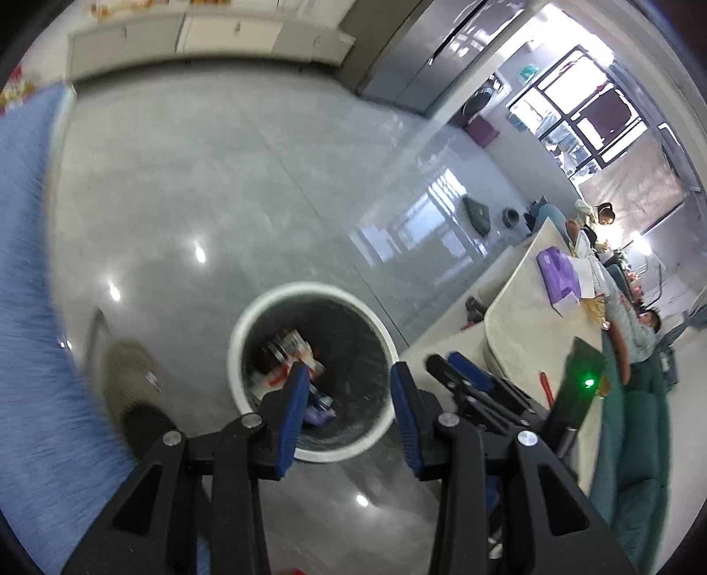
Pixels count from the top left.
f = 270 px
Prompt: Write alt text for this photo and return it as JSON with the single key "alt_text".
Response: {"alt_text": "Wide-angle view from a gripper with two blue-tipped fingers, looking down into a round bin in a room with a table, a sofa and a window."}

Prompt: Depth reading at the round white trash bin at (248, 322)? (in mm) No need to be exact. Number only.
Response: 323

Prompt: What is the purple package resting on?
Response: The purple package is resting on the cream-coloured table.

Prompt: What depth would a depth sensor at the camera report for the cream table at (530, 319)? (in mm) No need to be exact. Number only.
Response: 386

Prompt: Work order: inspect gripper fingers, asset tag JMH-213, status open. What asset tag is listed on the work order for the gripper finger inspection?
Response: The asset tag listed on the work order is JMH-213.

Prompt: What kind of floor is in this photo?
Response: It is a shiny grey tiled floor that reflects the lights and the window.

